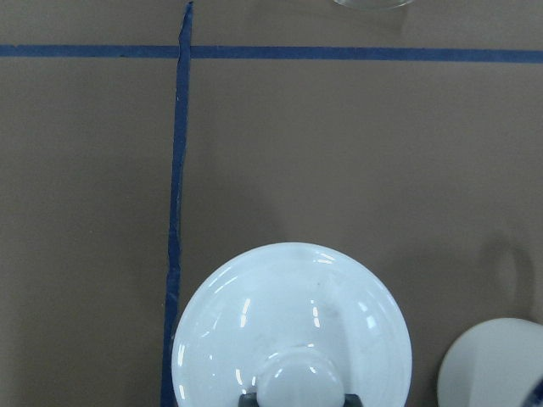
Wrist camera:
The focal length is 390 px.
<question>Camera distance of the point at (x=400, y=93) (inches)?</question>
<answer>Approximately 11.3 in</answer>
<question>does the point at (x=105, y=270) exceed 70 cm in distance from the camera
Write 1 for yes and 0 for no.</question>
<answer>0</answer>
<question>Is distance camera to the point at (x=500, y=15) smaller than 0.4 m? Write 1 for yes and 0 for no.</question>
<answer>1</answer>
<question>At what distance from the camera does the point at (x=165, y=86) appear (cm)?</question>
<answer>Approximately 28.9 cm</answer>
